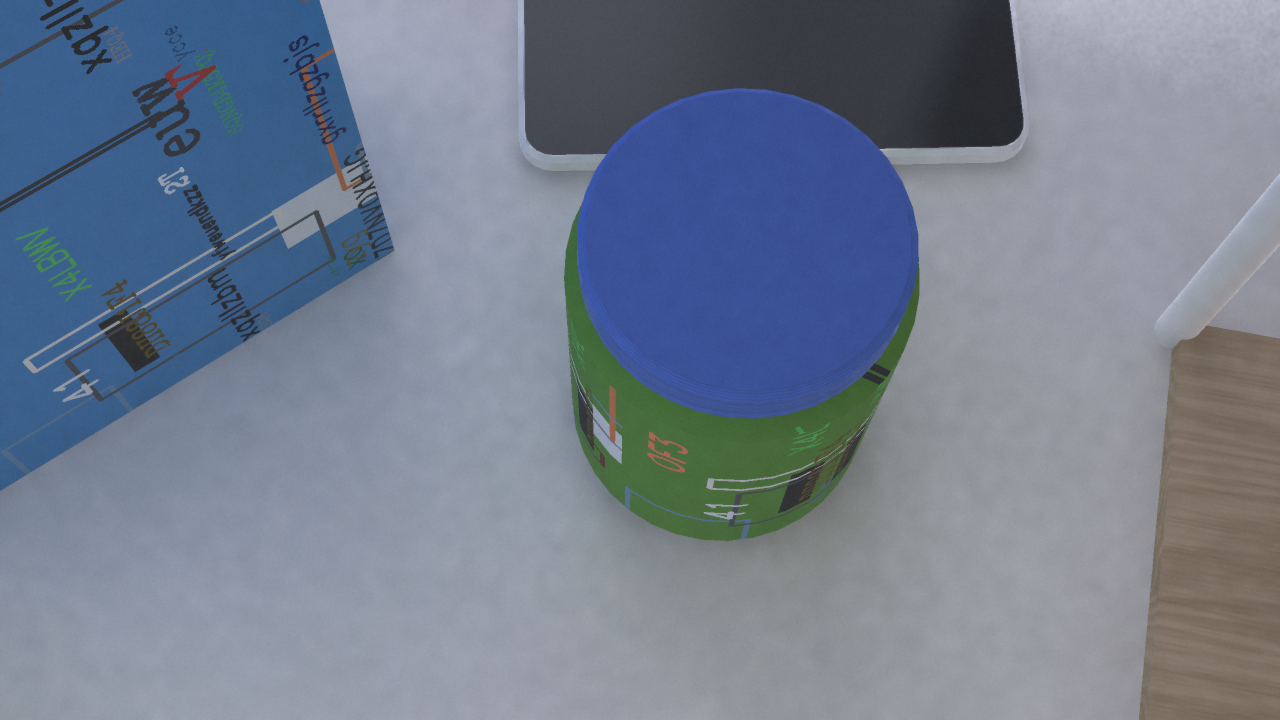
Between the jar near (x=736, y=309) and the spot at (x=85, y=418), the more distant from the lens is the spot at (x=85, y=418).
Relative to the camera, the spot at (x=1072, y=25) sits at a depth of 52 cm.
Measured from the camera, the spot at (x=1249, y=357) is 48 cm away.
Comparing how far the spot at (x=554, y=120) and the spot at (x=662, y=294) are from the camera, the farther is the spot at (x=554, y=120).
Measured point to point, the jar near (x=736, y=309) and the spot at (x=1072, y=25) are 22 cm apart.
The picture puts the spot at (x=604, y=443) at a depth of 43 cm.
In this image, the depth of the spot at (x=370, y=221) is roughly 47 cm.
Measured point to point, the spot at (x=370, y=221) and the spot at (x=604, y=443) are 10 cm apart.
